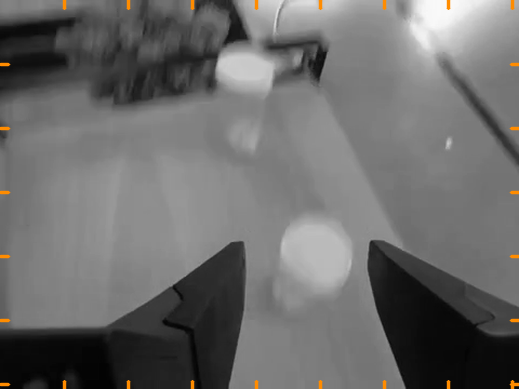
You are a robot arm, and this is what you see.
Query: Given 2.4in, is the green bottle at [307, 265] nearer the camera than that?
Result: nope
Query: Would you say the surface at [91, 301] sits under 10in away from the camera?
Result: yep
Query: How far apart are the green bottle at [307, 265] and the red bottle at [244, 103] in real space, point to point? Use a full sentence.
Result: The red bottle at [244, 103] lies at a distance from the green bottle at [307, 265] of about 3.7in.
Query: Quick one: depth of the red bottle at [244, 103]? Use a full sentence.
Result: The distance between the lens and the red bottle at [244, 103] is 7.0in.
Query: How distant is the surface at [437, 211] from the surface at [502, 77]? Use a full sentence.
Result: The surface at [502, 77] and the surface at [437, 211] are 38.9in apart.
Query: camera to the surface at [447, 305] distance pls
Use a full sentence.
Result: From the viewpoint of this photo, the surface at [447, 305] is 2.5in away.
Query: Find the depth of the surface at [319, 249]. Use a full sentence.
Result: From the lens, the surface at [319, 249] is about 4.8in away.
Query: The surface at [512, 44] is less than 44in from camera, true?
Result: nope
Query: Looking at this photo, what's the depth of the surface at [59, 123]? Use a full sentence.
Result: Relative to the camera, the surface at [59, 123] sits at a depth of 8.5in.
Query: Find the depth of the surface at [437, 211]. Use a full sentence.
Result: From the lens, the surface at [437, 211] is about 53.8in away.
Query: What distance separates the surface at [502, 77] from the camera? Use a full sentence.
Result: The image puts the surface at [502, 77] at a depth of 70.0in.
